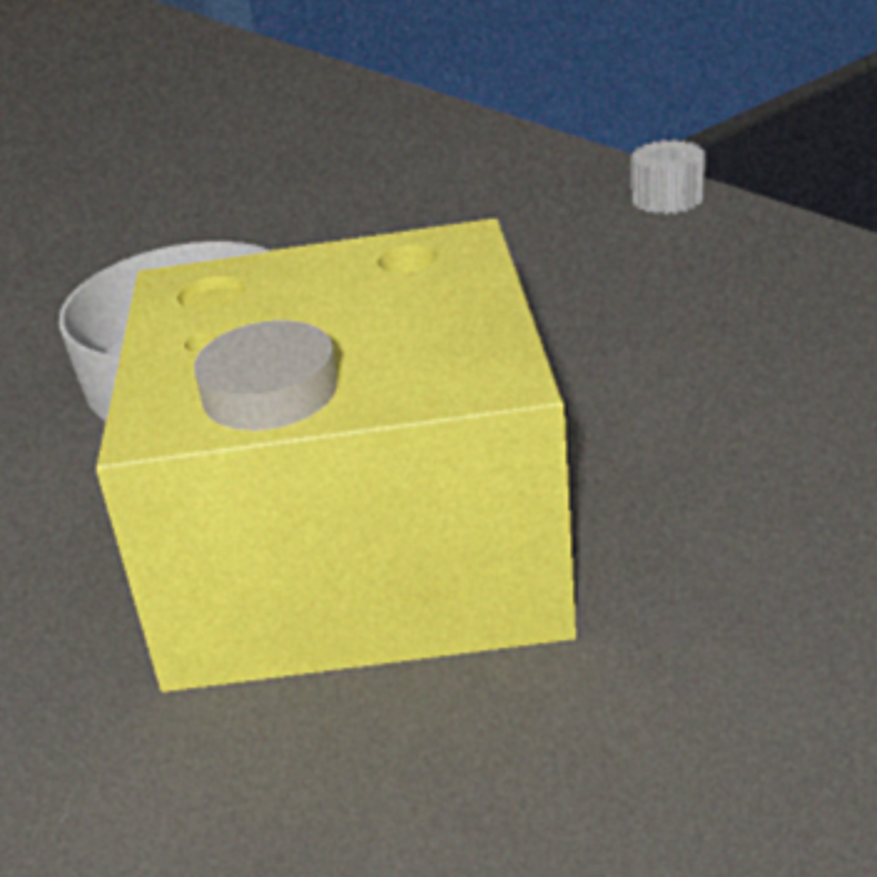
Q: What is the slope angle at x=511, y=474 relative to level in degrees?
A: 90
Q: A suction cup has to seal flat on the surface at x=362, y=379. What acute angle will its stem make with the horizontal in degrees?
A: 90
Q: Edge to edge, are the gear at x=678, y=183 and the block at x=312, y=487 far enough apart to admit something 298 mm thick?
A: No.
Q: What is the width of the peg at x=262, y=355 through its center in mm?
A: 34
